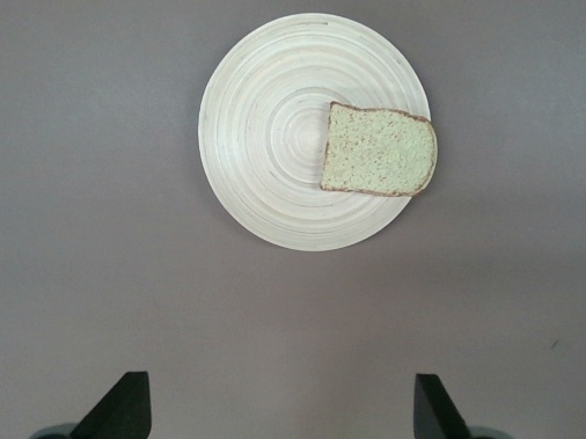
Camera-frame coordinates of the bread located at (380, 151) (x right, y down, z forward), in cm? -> (9.0, -10.3, 57.8)
